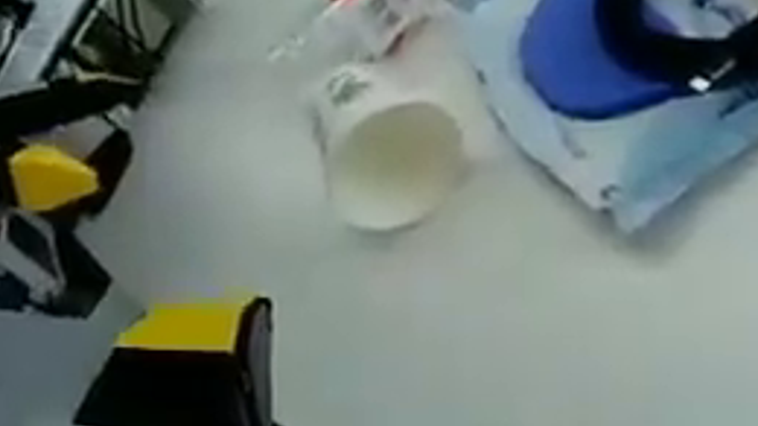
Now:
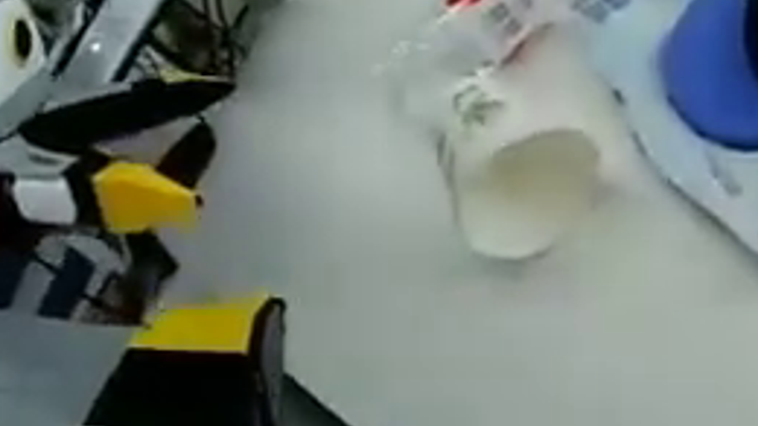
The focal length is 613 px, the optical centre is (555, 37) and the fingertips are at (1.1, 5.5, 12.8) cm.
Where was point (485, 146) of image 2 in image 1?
[348, 121]
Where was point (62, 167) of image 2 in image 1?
out of view
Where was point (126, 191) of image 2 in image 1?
[38, 171]
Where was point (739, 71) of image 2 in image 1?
[590, 48]
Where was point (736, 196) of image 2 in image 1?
[580, 161]
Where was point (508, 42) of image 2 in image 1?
[387, 34]
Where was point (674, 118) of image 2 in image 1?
[530, 93]
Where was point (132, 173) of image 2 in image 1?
[44, 155]
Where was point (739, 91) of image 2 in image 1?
[589, 66]
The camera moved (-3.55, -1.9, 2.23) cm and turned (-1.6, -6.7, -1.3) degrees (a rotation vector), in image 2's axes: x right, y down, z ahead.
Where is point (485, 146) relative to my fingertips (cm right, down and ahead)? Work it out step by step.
Match in image 1: (348, 121)
Lens distortion: too large to triangulate
Estimated depth ≈ 26.5 cm
Right of the camera = (x - centre x) × depth / focal length = (485 - 555) × 26.5 / 613 = -3.0 cm
Down from the camera = (y - centre y) × depth / focal length = (146 - 37) × 26.5 / 613 = 4.7 cm
From the fingertips = (right, down, depth) - fingertips = (-3.0, 4.7, 26.5) - (1.1, 5.5, 12.8) = (-4.1, -0.8, 13.7) cm
Is that point where the fingertips would close? no
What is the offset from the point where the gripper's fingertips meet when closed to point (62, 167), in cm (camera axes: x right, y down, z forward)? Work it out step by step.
Match in image 1: out of view, so can't triangulate
Estimated depth ≈ 20.2 cm
Right of the camera ≈ -21.8 cm
Down from the camera ≈ 5.8 cm
From the fingertips = (right, down, depth) - fingertips = (-21.8, 5.8, 20.2) - (1.1, 5.5, 12.8) = (-22.9, 0.3, 7.4) cm
Is that point where the fingertips would close? no
